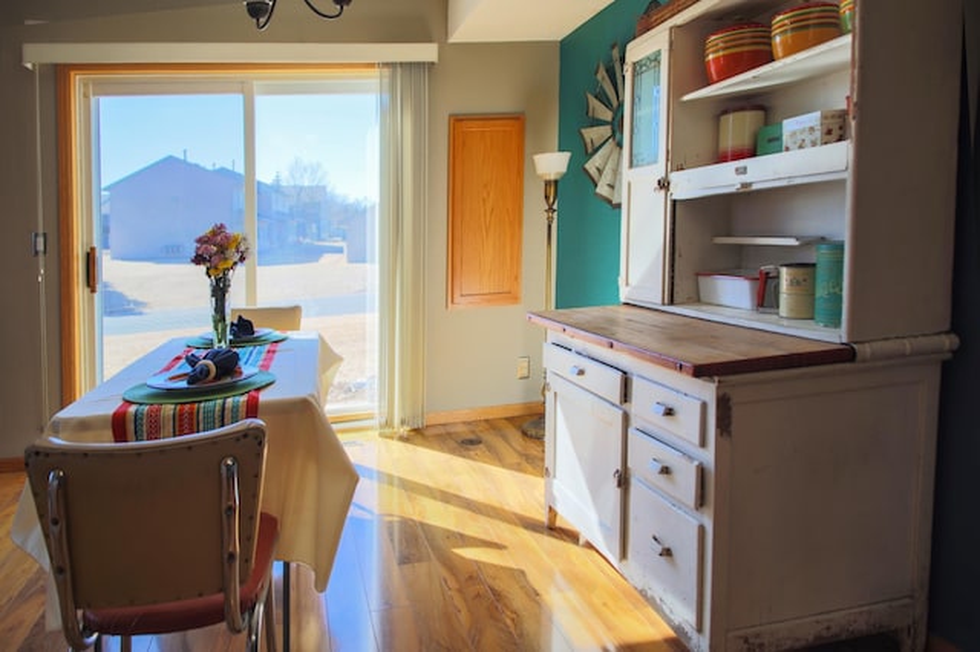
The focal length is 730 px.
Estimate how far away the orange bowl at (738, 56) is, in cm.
231.8
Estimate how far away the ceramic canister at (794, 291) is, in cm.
211.3
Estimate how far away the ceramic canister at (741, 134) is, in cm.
245.5
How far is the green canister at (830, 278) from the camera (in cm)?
195.6
